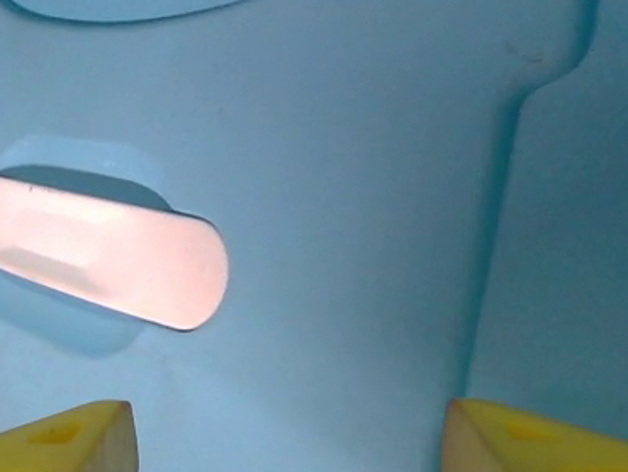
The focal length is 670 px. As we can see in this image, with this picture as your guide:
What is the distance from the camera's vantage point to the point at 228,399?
0.443 ft

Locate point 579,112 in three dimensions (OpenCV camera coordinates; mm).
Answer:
(42, -20, 107)

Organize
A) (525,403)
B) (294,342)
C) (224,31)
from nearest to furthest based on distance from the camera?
1. (525,403)
2. (294,342)
3. (224,31)

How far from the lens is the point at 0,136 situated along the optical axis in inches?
7.63

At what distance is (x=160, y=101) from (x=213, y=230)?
0.038 meters

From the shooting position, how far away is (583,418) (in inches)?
4.05

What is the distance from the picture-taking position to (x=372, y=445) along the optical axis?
4.67 inches

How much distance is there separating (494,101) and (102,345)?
104mm

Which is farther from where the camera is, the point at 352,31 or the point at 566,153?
the point at 352,31

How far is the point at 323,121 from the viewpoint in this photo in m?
0.133

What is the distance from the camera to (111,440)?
8.2 centimetres

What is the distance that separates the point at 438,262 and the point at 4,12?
0.553ft

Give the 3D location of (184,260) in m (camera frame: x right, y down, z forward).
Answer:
(-0.029, 0.005, 0.147)

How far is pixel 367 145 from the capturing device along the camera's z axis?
0.416 feet

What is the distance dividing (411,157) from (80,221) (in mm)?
90

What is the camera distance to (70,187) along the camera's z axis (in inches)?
6.74

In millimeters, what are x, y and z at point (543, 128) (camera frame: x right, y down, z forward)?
(38, -18, 110)

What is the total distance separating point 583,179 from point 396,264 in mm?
34

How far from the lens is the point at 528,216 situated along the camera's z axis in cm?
11.0

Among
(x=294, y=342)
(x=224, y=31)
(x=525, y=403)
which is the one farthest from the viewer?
(x=224, y=31)

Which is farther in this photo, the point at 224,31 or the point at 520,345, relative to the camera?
the point at 224,31
